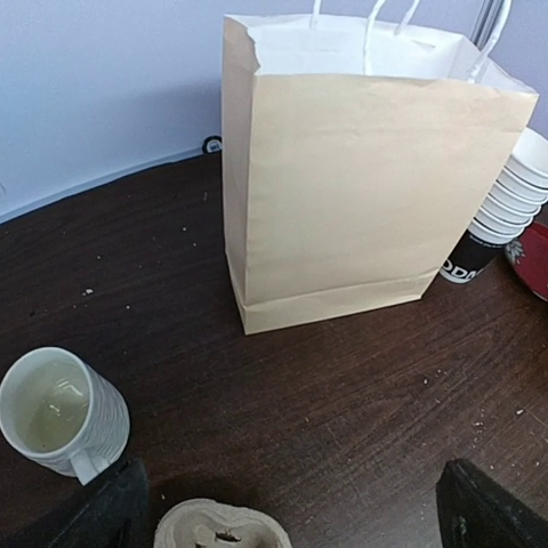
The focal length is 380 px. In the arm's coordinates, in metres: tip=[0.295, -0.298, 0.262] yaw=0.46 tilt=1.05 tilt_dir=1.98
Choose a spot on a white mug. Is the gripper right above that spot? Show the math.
White mug: at (59, 413)
Going straight down, the gripper lands at: (265, 511)
Gap right in the image: about -0.200 m
Gap up in the image: about 0.067 m
Image right, in the arm's axes = (cos(yaw), sin(yaw)) = (cos(0.46), sin(0.46)) = (0.896, 0.444)
Image up, in the arm's axes = (-sin(yaw), cos(yaw)) = (-0.444, 0.896)
Move = gap right * image right + gap up * image up = -0.200 * (0.896, 0.444) + 0.067 * (-0.444, 0.896) = (-0.209, -0.029) m
Goal = tip + move = (0.295, -0.298) + (-0.209, -0.029) = (0.086, -0.327) m
Distance to move = sqrt((-0.209)^2 + (-0.029)^2) = 0.211 m
Lined up (within 0.02 m)? 0.211 >= 0.02, so no
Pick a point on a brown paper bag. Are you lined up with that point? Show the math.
Brown paper bag: at (372, 130)
Going straight down, the gripper lands at: (265, 511)
Gap right in the image: about 0.046 m
Gap up in the image: about 0.187 m
Image right, in the arm's axes = (cos(yaw), sin(yaw)) = (cos(0.46), sin(0.46)) = (0.896, 0.444)
Image up, in the arm's axes = (-sin(yaw), cos(yaw)) = (-0.444, 0.896)
Move = gap right * image right + gap up * image up = 0.046 * (0.896, 0.444) + 0.187 * (-0.444, 0.896) = (-0.042, 0.188) m
Goal = tip + move = (0.295, -0.298) + (-0.042, 0.188) = (0.253, -0.110) m
Distance to move = sqrt((-0.042)^2 + 0.188^2) = 0.193 m
Lined up (within 0.02 m)? 0.193 >= 0.02, so no
